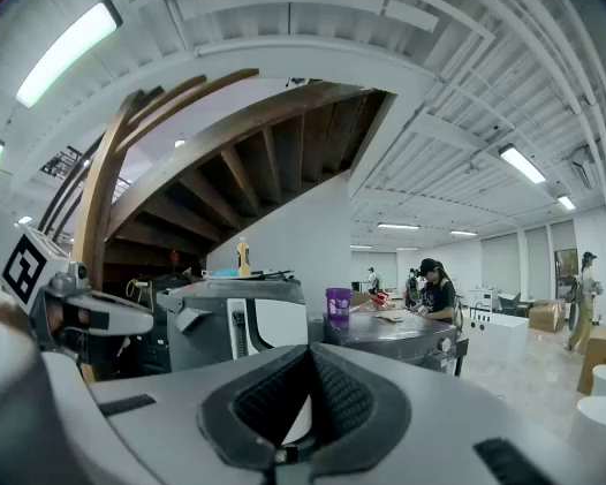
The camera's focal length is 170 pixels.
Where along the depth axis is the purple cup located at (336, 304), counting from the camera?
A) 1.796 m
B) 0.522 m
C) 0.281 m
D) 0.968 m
D
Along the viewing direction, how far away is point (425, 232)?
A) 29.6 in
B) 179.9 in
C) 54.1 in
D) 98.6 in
B
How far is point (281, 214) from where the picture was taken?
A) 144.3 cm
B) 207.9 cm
B
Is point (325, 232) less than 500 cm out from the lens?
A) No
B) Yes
B
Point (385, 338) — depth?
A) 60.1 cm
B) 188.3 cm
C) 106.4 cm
A
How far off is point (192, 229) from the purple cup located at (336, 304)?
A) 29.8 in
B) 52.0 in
B
